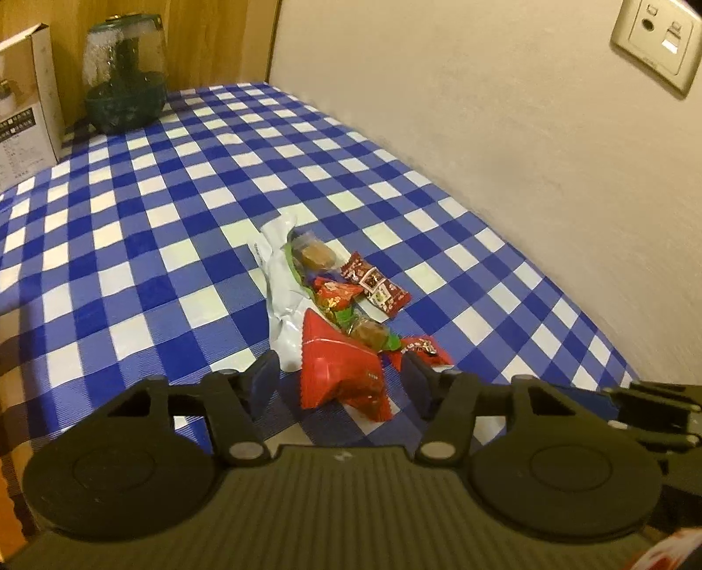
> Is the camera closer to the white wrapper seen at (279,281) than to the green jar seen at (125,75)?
yes
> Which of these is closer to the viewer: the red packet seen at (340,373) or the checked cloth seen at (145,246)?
the red packet
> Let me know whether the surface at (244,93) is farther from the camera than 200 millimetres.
yes
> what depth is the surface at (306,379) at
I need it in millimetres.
150 millimetres
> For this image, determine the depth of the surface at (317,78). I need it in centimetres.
45.0 centimetres
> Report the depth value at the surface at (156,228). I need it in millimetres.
240 millimetres
